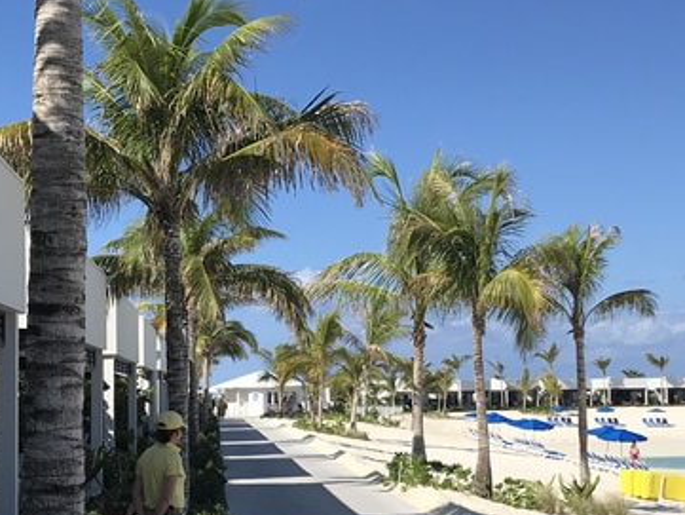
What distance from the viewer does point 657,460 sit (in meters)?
55.1

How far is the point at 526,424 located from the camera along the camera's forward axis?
52182mm

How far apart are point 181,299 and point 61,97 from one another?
9654 mm

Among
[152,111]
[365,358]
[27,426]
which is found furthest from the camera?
[365,358]

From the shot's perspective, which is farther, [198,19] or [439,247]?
[439,247]

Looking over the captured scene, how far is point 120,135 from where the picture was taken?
44.0 ft

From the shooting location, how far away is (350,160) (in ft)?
40.8

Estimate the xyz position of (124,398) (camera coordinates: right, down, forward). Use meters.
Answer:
(-6.60, 4.28, 31.22)

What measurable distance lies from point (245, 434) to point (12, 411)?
162ft

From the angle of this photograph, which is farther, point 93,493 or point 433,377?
point 433,377

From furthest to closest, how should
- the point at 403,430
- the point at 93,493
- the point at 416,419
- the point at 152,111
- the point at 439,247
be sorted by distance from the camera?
the point at 403,430
the point at 416,419
the point at 439,247
the point at 93,493
the point at 152,111

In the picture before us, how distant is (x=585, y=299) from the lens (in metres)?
23.4

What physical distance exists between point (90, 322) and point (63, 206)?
14302 millimetres

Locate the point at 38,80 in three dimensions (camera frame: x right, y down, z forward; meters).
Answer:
(-1.36, -0.78, 4.79)

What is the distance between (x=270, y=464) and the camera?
3121 centimetres

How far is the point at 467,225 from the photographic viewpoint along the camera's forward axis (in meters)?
20.8

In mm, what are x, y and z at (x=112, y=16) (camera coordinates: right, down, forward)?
(-2811, -2933, 13131)

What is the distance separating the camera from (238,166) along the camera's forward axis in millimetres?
13436

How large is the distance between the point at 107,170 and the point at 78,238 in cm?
925

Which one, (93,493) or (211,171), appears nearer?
(211,171)

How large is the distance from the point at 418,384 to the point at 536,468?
12973mm

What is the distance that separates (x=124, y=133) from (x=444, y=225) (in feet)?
28.9

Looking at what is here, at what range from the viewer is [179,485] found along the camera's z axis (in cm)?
797
